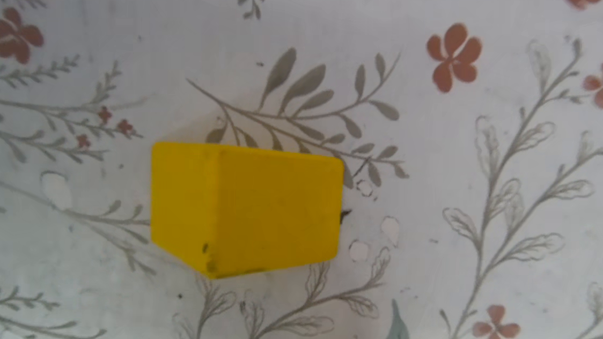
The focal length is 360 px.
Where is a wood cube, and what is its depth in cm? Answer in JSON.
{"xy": [246, 207], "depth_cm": 8.7}
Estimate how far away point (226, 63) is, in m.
0.11
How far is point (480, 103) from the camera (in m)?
0.11
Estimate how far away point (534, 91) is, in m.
0.11
